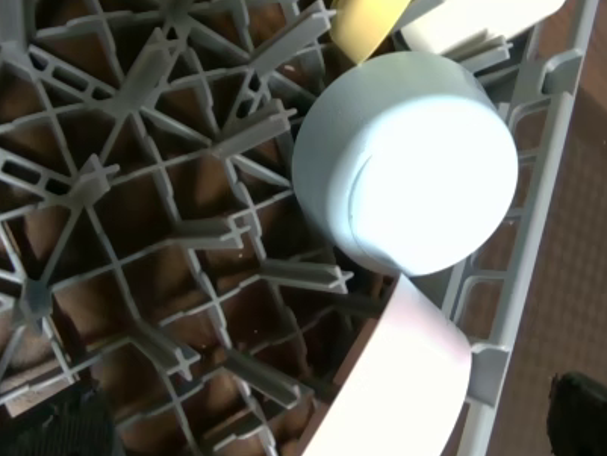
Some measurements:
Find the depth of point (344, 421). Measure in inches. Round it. Roughly 7 inches
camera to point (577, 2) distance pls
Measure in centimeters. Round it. Roughly 31 centimeters
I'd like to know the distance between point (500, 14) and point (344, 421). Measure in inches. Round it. Roughly 9 inches
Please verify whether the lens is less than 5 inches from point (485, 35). Nope
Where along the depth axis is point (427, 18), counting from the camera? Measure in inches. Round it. Roughly 12 inches
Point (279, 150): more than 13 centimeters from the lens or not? Yep
